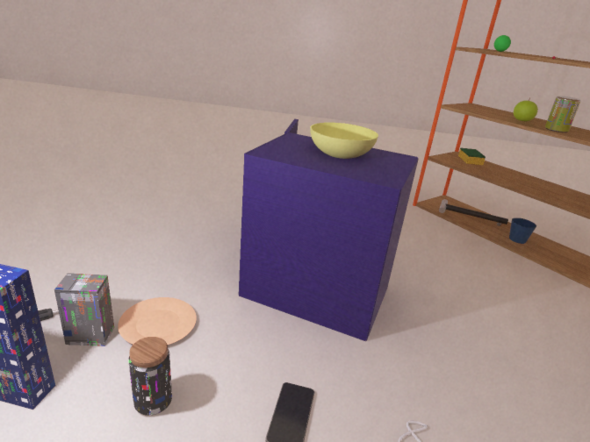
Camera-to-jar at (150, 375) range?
Maybe 74.7 cm.
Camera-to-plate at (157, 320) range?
Maybe 103.3 cm.
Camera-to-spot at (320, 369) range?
Maybe 94.6 cm.
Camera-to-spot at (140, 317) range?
Maybe 103.7 cm.
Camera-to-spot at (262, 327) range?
Maybe 105.3 cm.
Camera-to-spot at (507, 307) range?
Maybe 123.7 cm.
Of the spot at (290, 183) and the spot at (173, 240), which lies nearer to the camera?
The spot at (290, 183) is in front.
